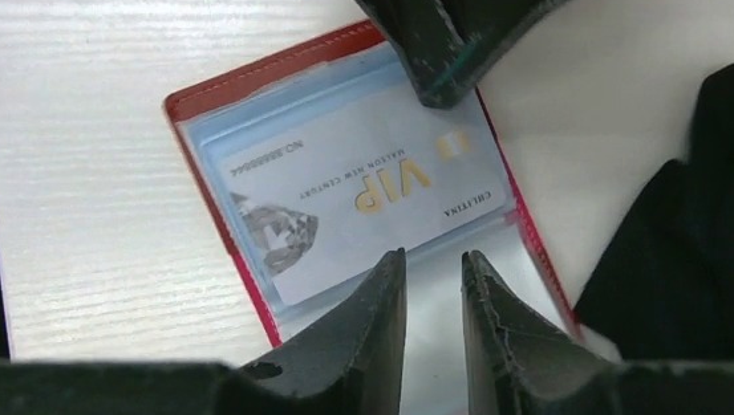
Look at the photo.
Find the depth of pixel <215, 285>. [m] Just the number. 0.207
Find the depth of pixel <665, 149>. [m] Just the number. 0.217
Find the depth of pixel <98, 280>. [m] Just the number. 0.204
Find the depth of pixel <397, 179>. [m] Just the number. 0.199
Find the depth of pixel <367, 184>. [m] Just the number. 0.198
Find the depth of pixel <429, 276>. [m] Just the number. 0.204
